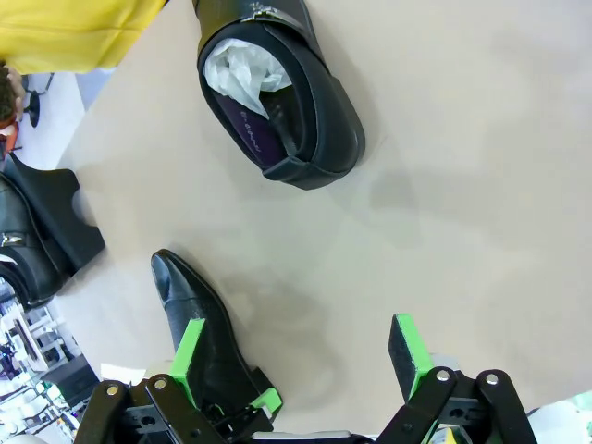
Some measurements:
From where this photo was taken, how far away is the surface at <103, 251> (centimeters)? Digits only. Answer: 52.3
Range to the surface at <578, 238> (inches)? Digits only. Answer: 8.1
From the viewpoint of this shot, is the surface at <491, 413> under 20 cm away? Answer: yes
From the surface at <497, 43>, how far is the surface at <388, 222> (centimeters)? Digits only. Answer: 17.6
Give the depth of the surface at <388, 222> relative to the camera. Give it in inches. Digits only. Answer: 11.1
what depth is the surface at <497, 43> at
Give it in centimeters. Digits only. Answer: 19.5
